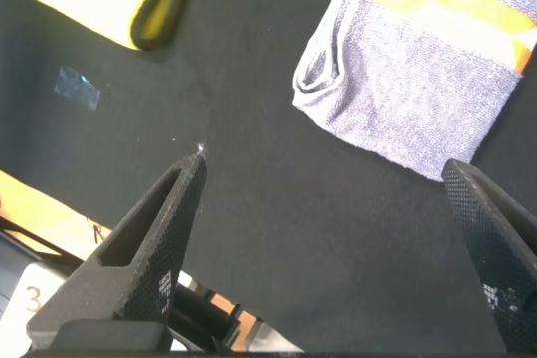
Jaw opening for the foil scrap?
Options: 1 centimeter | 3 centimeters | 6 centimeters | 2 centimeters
3 centimeters
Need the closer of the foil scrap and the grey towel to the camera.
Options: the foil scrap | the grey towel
the grey towel
